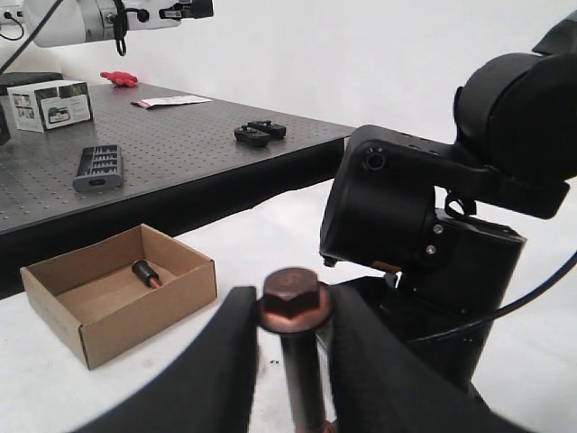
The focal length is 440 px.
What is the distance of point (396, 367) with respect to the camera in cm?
7.8

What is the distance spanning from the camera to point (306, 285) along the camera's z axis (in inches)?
4.27

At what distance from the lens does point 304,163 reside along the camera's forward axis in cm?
87.5

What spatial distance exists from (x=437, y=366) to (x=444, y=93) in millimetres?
678

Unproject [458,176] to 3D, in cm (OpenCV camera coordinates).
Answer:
(8.6, -1.1, 22.8)

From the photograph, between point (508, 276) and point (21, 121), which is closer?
point (508, 276)

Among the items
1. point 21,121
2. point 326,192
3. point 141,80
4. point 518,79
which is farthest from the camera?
point 141,80

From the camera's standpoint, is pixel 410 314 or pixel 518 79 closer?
pixel 518 79

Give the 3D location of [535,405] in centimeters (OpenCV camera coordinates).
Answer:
(19.9, 16.8, 36.2)

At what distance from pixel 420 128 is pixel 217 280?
1.771 ft

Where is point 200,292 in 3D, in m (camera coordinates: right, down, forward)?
(-0.095, 0.103, 0.481)

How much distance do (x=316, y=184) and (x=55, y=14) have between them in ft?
1.612

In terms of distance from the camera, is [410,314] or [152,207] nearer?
[410,314]

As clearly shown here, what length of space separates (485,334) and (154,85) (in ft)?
4.950

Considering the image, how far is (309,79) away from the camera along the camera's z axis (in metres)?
1.043

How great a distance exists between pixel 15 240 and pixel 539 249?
667mm

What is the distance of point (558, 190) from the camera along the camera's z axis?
227 millimetres

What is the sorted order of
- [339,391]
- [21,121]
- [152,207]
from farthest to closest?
[21,121], [152,207], [339,391]

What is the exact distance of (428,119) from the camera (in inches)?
33.87

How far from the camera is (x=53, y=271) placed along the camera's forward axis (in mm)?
501

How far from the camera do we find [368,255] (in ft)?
0.782

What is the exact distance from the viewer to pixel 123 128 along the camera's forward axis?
3.305 feet

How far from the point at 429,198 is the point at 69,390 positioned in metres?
0.344
